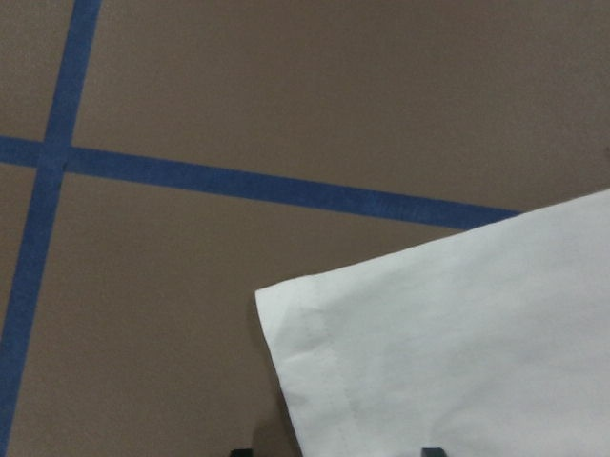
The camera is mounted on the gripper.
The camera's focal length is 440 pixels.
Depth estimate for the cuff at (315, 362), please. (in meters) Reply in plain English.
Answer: Measured from the camera, the cuff at (315, 362) is 0.155 meters away.
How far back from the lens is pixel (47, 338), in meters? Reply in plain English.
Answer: The estimated depth of pixel (47, 338) from the camera is 0.156 meters.
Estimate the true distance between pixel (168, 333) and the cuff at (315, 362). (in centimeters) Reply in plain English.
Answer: Measured in 3D, the distance from pixel (168, 333) to the cuff at (315, 362) is 5.3 centimeters.
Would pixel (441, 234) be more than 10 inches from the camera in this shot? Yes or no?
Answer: No
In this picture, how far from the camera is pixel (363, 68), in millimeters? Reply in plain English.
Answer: Pixel (363, 68) is at a depth of 170 millimeters.
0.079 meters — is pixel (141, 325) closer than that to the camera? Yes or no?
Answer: No
